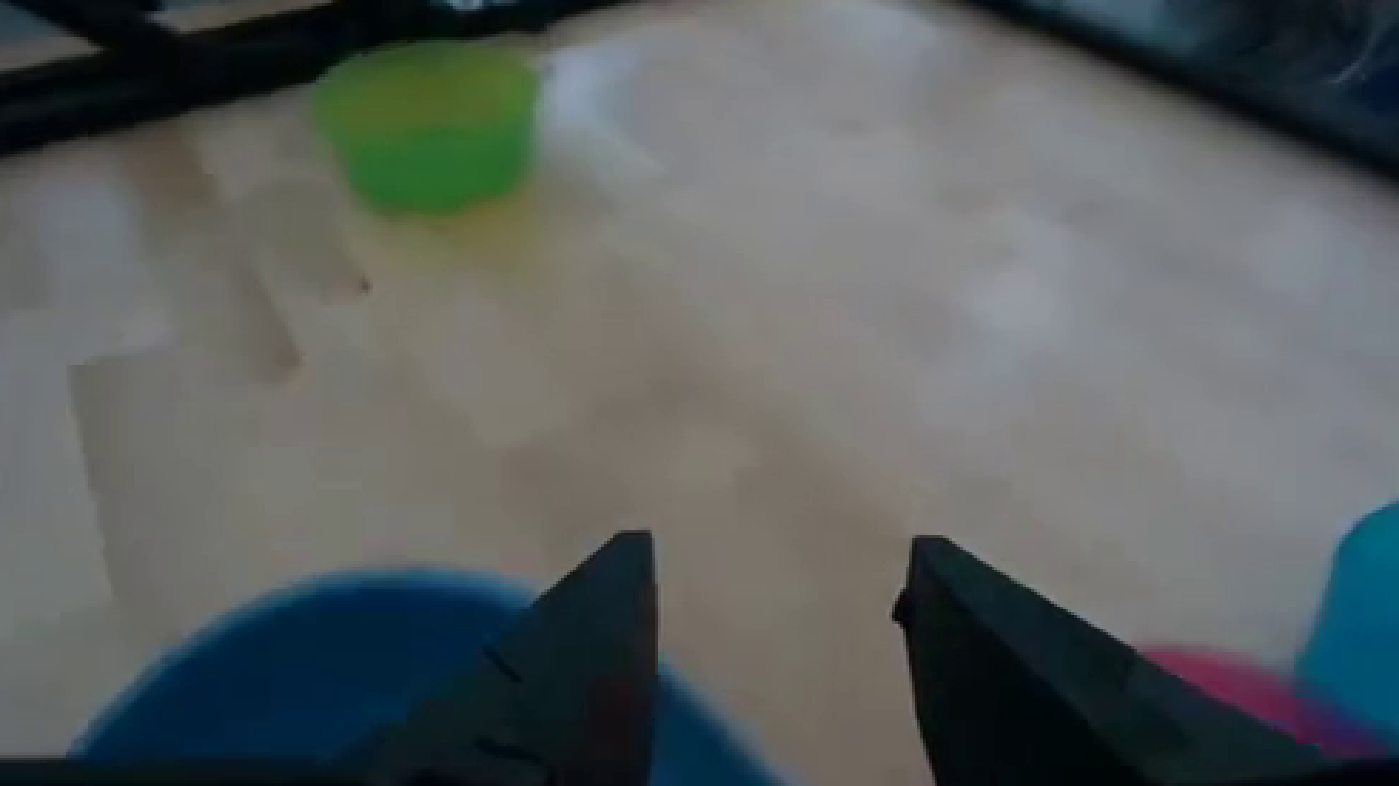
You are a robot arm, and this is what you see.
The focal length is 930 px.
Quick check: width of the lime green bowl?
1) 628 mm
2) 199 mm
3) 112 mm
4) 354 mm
3
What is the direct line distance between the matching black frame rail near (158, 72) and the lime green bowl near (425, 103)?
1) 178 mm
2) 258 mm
1
